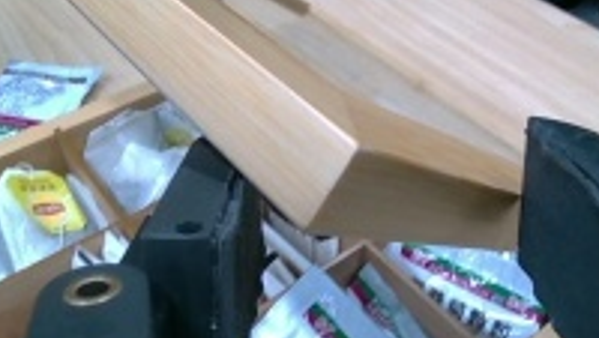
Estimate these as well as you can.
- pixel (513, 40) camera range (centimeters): 49
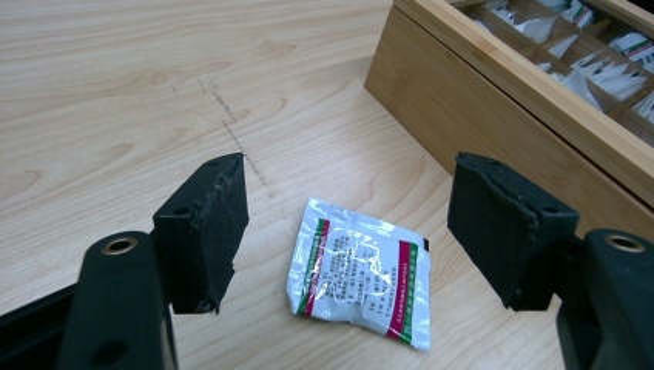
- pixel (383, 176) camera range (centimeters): 24
